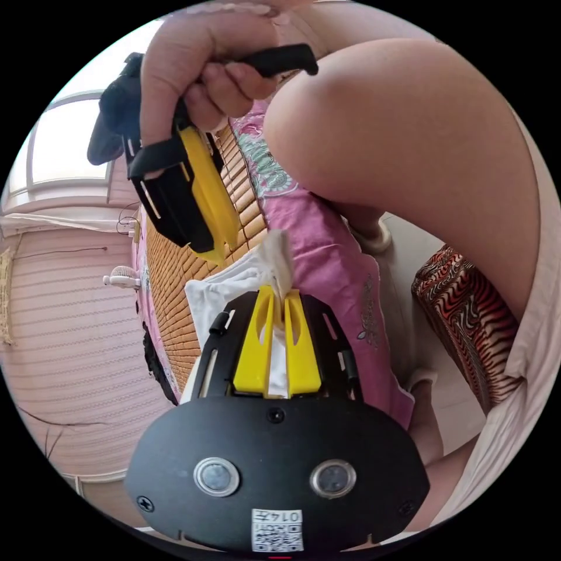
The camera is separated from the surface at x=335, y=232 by 235 millimetres.
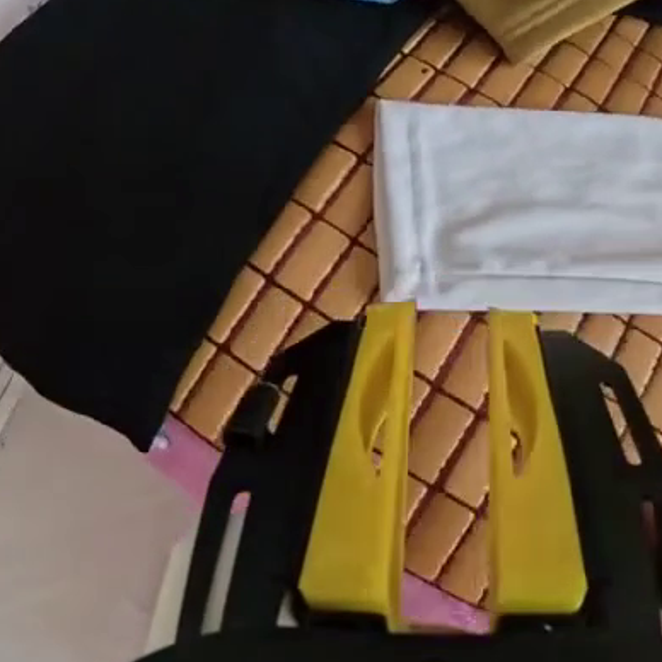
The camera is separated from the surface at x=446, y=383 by 242 millimetres.
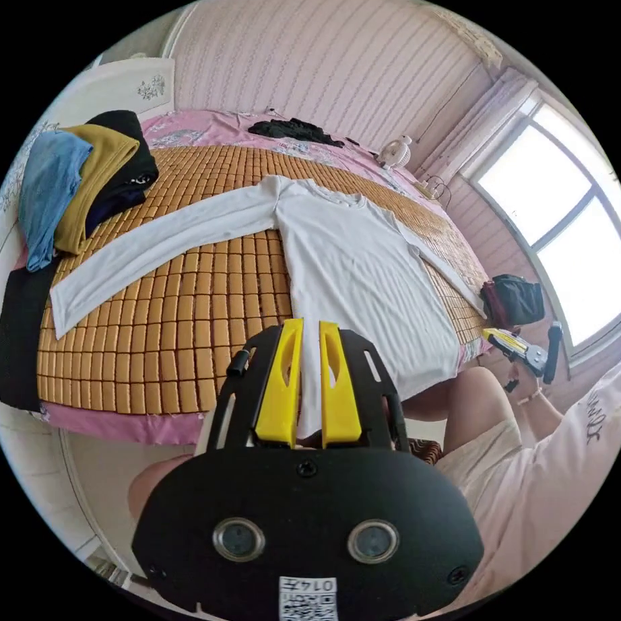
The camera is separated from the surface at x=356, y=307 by 389 millimetres.
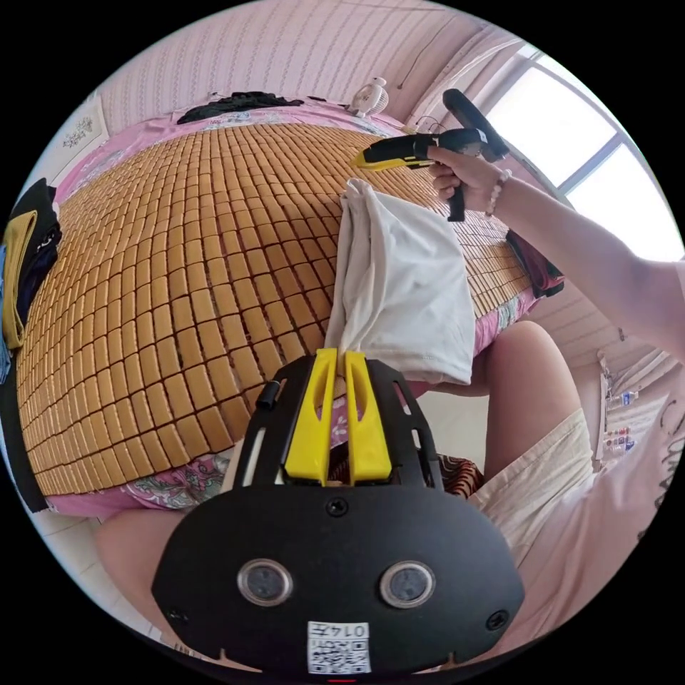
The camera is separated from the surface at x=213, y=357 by 178 millimetres.
